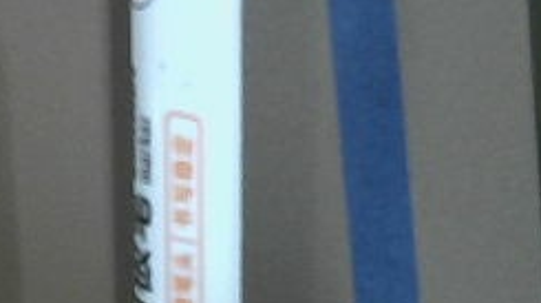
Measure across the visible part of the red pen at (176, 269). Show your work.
Actual span ≈ 1.5 cm
Opposite edges: (134, 270), (240, 269)
Apparent span = √((240 − 134)² + (270 − 269)²) = 106 px
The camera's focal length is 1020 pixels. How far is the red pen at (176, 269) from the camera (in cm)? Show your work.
Depth = focal length × actual span / apparent span = 1020 × 1.5 / 106 = 14.4 cm
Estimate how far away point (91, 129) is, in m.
0.15
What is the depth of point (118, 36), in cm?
15.0
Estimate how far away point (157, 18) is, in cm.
13.7
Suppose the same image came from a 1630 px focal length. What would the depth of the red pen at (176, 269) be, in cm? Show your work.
Depth = focal length × actual span / apparent span = 1630 × 1.5 / 106 = 23.1 cm
